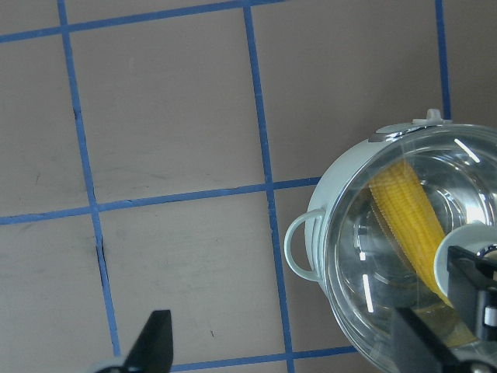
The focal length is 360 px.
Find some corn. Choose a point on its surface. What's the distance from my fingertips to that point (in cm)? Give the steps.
Where the fingertips would meet: pixel (278, 316), depth ≈ 16.0 cm
Corn: pixel (406, 209), depth ≈ 38.4 cm
Forward = object depth − fingertip depth = 38.4 − 16.0 = 22.4 cm
Right of the fingertips ≈ 15.3 cm
Down from the fingertips ≈ -3.3 cm
Distance = √(forward² + right² + down²) = √(22.4² + 15.3² + (-3.3)²) = 27.3 cm
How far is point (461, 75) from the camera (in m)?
0.46
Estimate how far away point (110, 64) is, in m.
0.47
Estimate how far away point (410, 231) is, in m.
0.39
